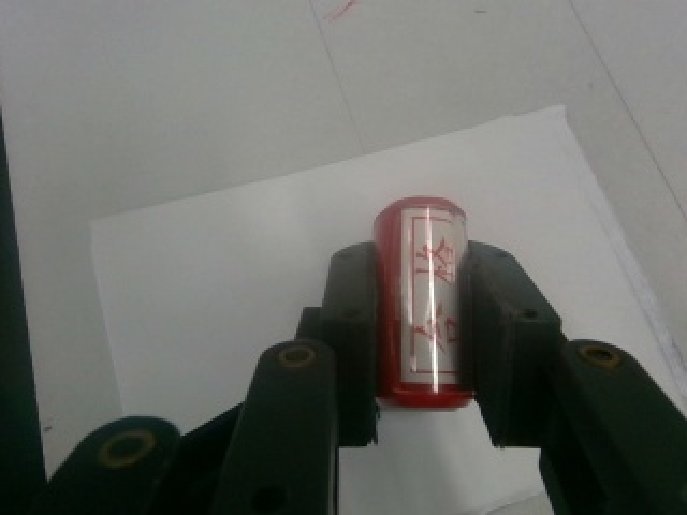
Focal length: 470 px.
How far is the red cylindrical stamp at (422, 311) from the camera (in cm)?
9.3
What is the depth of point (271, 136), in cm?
15.0
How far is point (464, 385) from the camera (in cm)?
8.6
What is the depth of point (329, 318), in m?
0.076
